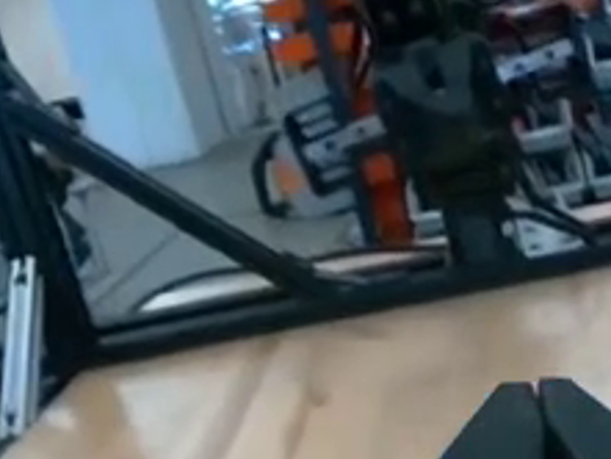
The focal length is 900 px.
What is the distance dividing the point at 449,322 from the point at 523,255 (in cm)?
8.7

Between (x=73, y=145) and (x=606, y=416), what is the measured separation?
649 mm

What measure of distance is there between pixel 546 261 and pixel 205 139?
414.7 centimetres

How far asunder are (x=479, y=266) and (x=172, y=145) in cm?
412.5

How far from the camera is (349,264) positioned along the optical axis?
2.530 feet

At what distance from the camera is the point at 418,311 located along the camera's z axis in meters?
0.67

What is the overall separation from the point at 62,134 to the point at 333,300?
0.23m

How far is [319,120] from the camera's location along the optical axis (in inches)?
22.12

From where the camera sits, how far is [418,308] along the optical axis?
0.67 meters

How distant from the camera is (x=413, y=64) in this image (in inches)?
20.21

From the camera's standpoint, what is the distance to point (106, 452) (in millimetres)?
577

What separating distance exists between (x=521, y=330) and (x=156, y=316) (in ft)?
1.06

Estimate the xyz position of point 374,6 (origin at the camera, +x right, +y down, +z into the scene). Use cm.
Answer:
(4.3, -13.4, 54.1)

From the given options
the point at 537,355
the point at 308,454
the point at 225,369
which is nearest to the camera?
the point at 308,454

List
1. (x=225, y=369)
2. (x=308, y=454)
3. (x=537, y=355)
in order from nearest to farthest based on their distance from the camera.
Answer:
(x=308, y=454) < (x=537, y=355) < (x=225, y=369)

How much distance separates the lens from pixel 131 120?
464.9cm

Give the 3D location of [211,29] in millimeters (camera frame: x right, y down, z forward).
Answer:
(-448, -1002, 4633)

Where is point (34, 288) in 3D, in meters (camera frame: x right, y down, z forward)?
(-0.198, 0.045, 0.703)

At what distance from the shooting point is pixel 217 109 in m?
4.72

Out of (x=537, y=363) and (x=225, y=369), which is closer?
(x=537, y=363)

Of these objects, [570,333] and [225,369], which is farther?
[225,369]

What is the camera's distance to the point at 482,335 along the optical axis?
23.40 inches
